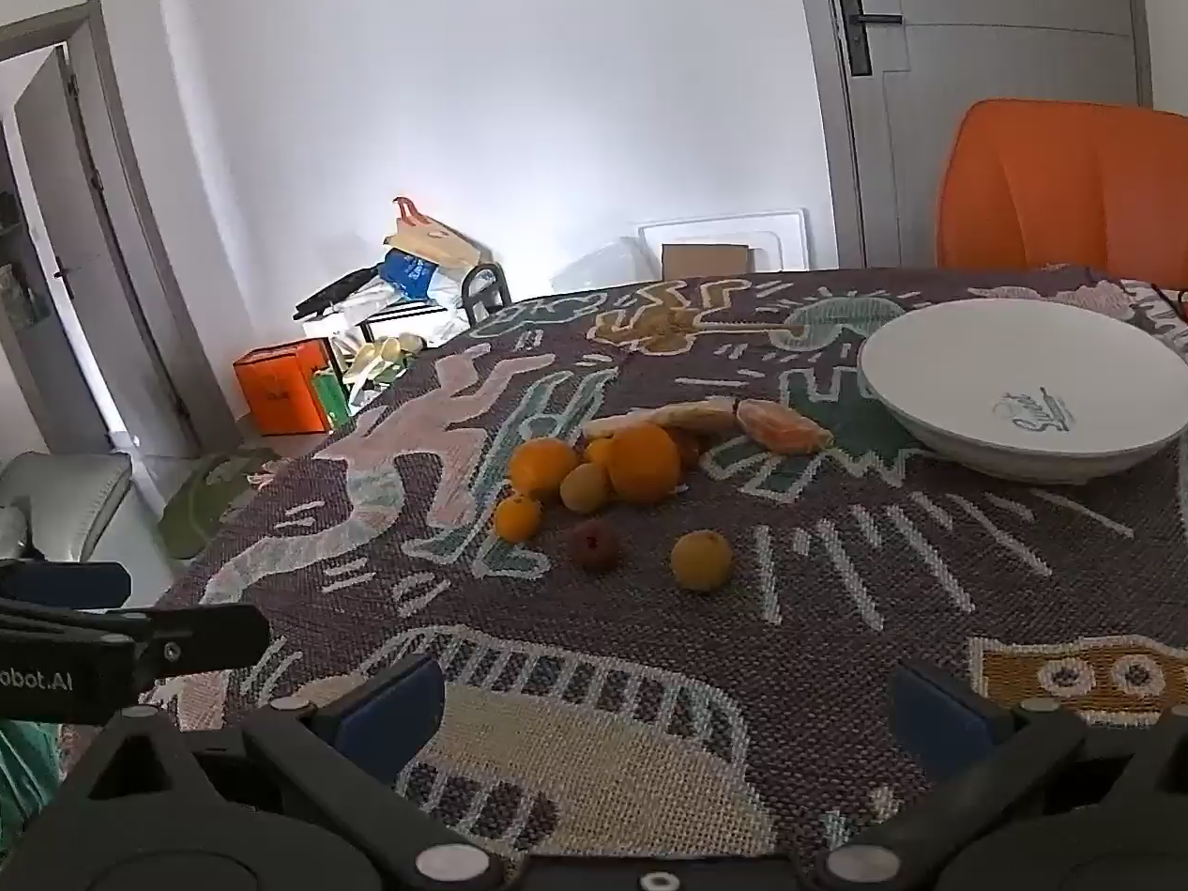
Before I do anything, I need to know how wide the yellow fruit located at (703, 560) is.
28mm
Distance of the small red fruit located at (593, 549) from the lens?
333mm
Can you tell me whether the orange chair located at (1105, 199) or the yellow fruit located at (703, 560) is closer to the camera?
The yellow fruit
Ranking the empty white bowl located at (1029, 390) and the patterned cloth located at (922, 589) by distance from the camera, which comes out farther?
The empty white bowl
